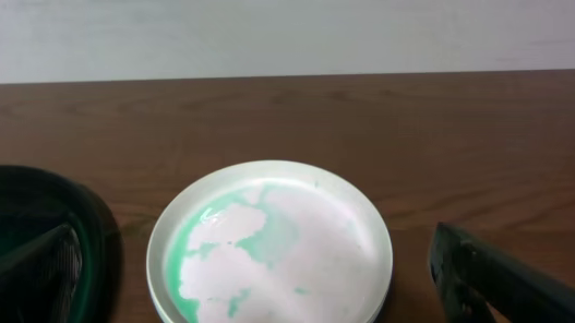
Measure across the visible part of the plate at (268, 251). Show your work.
Physical size ≈ 18.6 cm
Edges: (150, 241), (390, 241)
Size in pixels = 390 - 150 = 240 px
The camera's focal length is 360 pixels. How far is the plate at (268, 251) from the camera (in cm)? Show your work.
Depth = focal length * physical size / size in pixels = 360 * 18.6 / 240 = 27.9 cm
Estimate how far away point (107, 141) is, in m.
0.468
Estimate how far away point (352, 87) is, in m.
0.563
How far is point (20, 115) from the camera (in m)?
0.547
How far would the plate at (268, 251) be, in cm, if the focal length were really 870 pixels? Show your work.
Depth = focal length * physical size / size in pixels = 870 * 18.6 / 240 = 67.4 cm
